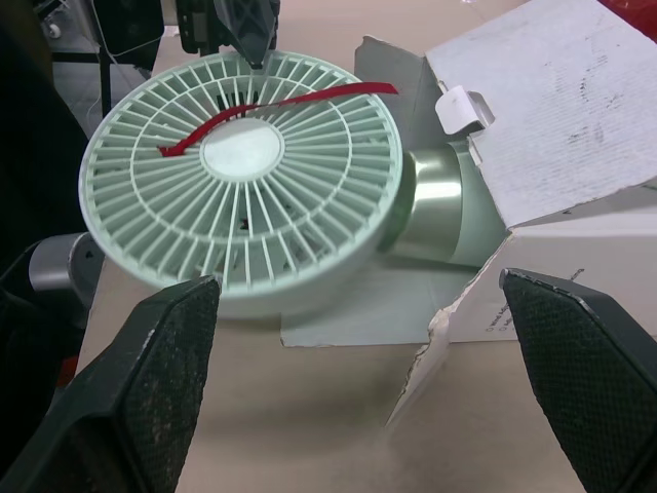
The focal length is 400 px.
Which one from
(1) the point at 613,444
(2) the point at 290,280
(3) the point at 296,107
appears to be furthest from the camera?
(3) the point at 296,107

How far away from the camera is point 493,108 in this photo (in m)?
0.17

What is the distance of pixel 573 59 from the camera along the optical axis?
16.5 centimetres

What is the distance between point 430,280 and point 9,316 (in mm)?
291

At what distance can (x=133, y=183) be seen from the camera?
0.16 m

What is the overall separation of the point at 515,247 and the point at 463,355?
0.09 m

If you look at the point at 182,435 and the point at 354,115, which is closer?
the point at 182,435

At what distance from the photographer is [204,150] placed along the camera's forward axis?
6.94 inches

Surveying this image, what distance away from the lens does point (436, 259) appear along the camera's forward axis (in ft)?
0.69

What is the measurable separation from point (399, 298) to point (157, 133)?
149 millimetres

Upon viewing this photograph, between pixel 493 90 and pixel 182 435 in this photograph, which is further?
pixel 493 90

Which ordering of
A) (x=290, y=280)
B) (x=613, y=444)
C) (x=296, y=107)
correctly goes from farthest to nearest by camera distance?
(x=296, y=107) > (x=290, y=280) > (x=613, y=444)

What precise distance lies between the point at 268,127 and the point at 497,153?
0.10m

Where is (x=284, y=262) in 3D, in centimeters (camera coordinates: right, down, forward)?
(-1.7, 0.4, 14.7)

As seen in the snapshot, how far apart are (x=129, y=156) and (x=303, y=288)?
0.325 feet

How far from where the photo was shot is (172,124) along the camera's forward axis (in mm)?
186

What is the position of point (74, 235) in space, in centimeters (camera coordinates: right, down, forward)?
(-23.8, -1.5, 36.9)

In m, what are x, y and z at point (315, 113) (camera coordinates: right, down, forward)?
(-0.007, -0.064, 0.186)

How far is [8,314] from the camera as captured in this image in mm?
281

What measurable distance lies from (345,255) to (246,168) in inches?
2.32

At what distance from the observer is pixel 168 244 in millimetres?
153

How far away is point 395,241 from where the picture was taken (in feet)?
0.64
